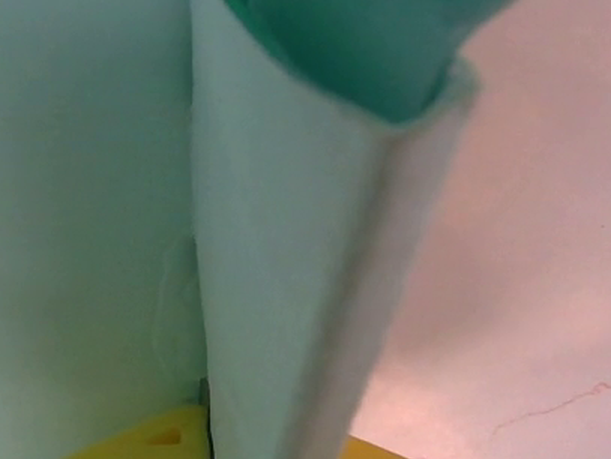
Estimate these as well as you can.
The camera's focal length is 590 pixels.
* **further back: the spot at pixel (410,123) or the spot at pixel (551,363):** the spot at pixel (551,363)
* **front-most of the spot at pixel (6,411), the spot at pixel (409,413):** the spot at pixel (6,411)
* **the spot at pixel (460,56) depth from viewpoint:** 77 millimeters
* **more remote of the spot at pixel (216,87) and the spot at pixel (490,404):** the spot at pixel (490,404)
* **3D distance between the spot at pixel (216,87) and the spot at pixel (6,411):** 56 millimeters
